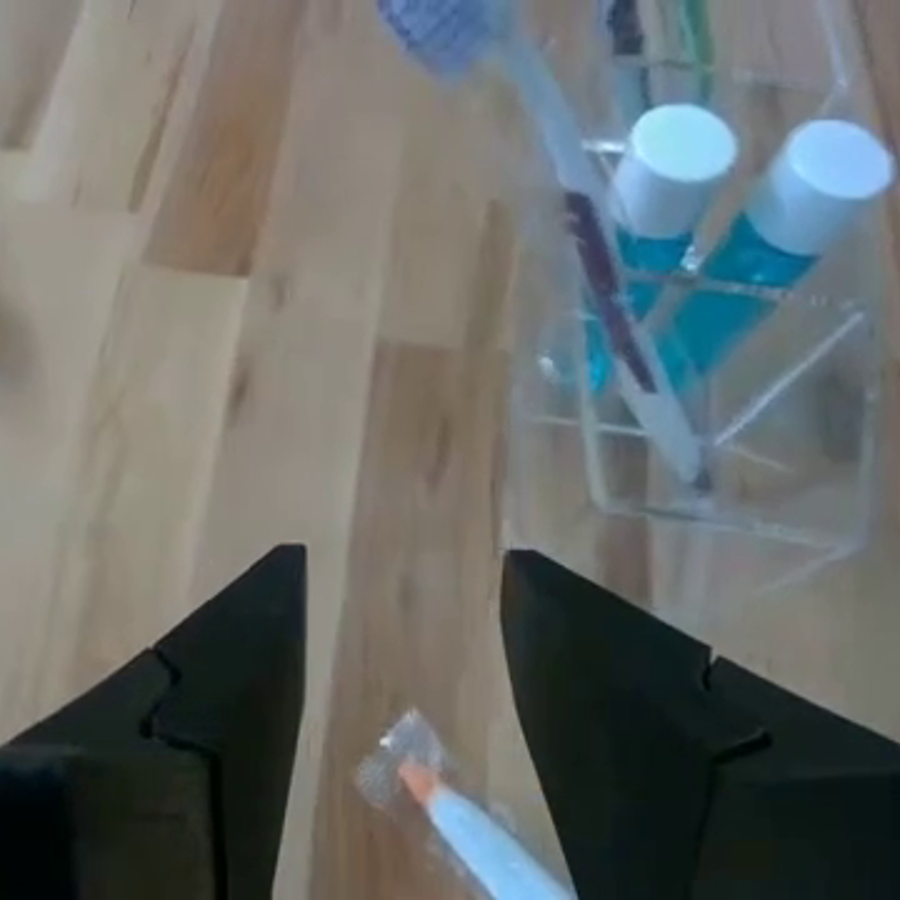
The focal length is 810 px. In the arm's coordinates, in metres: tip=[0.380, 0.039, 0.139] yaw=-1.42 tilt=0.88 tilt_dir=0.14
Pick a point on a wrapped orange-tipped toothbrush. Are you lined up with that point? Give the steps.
Wrapped orange-tipped toothbrush: pixel (461, 821)
Going straight down, the gripper lands at: (371, 764)
Offset right in the picture: about 0.023 m
Offset up in the picture: about -0.015 m
Picture right, in the arm's axes = (cos(yaw), sin(yaw)) = (cos(-1.42), sin(-1.42)) = (0.150, -0.989)
Picture up, in the arm's axes = (-sin(yaw), cos(yaw)) = (0.989, 0.150)
Move = offset right * picture right + offset up * picture up = 0.023 * (0.150, -0.989) + (-0.015) * (0.989, 0.150) = (-0.011, -0.025) m
Target = tip + move = (0.380, 0.039) + (-0.011, -0.025) = (0.369, 0.014) m
Distance to move = sqrt((-0.011)^2 + (-0.025)^2) = 0.027 m
Lined up (within 0.02 m)? 0.027 >= 0.02, so no
